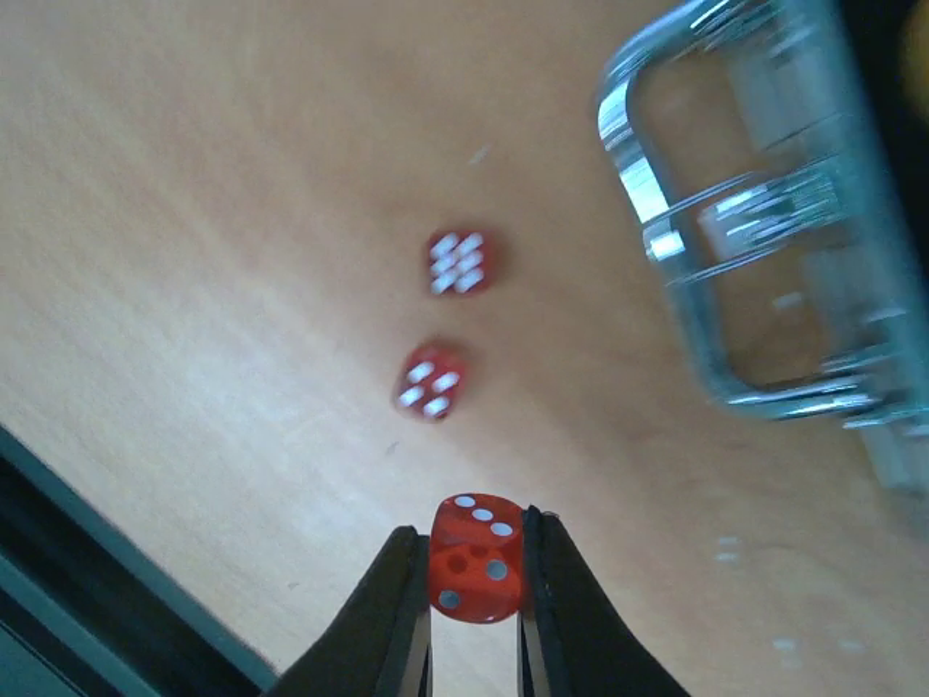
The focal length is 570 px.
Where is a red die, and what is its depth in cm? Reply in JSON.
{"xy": [475, 540], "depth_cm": 8.6}
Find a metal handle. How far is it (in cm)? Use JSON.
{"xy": [701, 22], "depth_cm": 13.1}
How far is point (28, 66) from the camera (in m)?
0.156
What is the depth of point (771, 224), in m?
0.136
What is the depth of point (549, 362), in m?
0.162
